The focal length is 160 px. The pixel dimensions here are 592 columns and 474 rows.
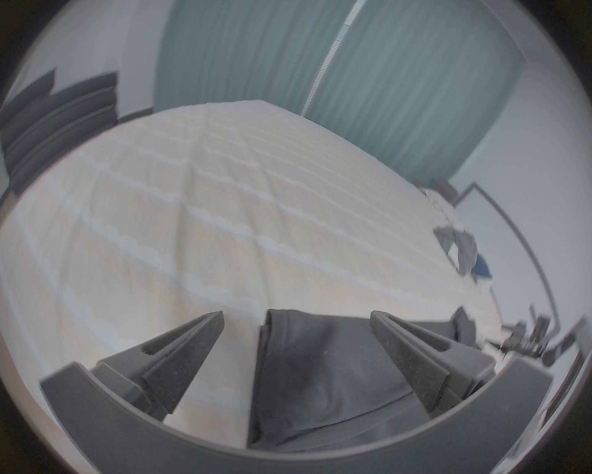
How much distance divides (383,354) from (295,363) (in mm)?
109

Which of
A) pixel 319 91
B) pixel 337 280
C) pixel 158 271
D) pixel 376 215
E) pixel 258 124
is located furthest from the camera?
pixel 319 91

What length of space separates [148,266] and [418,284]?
16.33 inches

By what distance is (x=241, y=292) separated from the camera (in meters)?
0.137

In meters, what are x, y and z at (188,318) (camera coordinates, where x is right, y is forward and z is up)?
(-0.084, 0.104, -0.064)

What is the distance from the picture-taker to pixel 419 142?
1.095 m

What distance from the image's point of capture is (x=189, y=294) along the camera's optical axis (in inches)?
4.52

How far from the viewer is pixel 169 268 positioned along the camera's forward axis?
0.385 ft

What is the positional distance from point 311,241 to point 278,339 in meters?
0.129

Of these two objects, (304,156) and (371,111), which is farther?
(371,111)

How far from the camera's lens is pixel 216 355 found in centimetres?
9.7

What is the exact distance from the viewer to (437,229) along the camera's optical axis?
22.12 inches

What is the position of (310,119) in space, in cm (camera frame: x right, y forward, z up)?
(12.9, 115.5, 98.6)

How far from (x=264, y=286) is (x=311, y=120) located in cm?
145.0

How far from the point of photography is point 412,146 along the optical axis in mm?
1139

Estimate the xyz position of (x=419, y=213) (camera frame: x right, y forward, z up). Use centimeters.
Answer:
(57.4, 61.6, 10.9)

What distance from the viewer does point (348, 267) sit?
21.4cm

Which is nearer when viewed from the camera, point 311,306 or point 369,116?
point 311,306

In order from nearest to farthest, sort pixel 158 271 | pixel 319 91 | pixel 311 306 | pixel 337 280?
pixel 158 271 → pixel 311 306 → pixel 337 280 → pixel 319 91

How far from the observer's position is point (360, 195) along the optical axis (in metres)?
0.395

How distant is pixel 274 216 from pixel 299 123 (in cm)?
71.5

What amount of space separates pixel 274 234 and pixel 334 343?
137 mm

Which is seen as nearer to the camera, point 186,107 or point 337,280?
point 337,280
